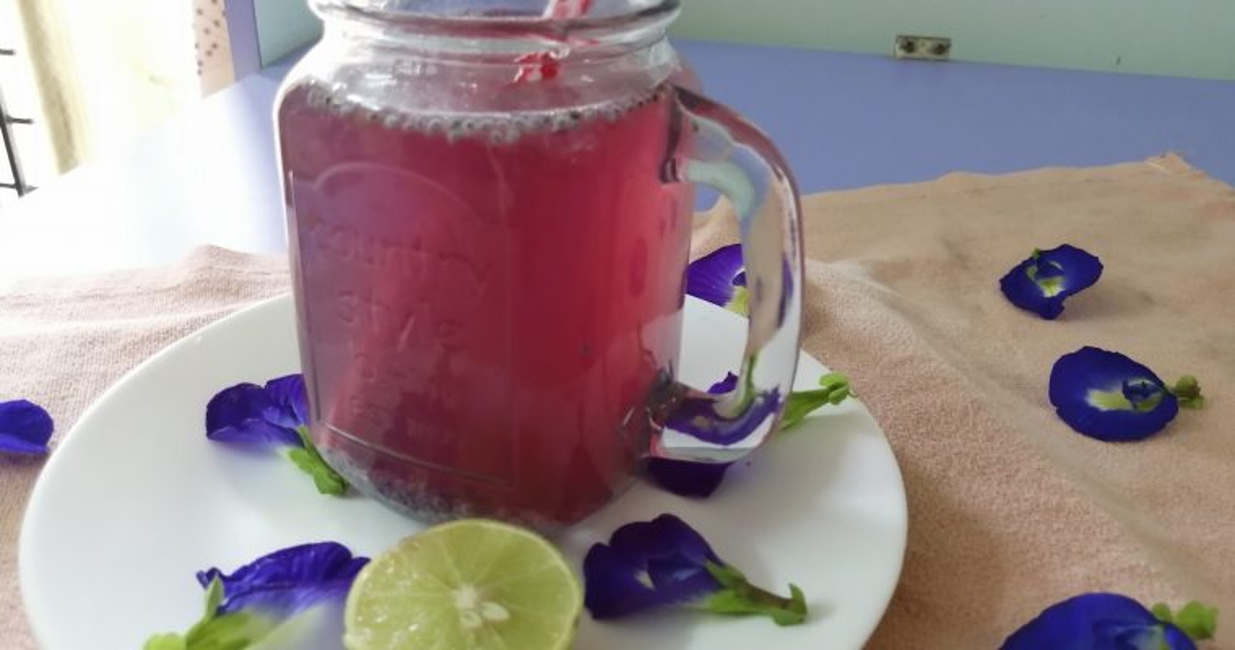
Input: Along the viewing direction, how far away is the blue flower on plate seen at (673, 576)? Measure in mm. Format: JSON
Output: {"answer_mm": 338}
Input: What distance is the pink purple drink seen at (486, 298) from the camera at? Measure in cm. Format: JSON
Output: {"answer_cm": 32.5}
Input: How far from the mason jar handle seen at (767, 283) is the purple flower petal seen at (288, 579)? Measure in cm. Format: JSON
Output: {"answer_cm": 10.9}
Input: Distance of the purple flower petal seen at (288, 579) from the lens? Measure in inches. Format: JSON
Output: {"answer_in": 13.1}
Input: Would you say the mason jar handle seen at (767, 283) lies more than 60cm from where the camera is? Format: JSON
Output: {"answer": false}
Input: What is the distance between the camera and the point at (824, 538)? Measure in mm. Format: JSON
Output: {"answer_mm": 353}
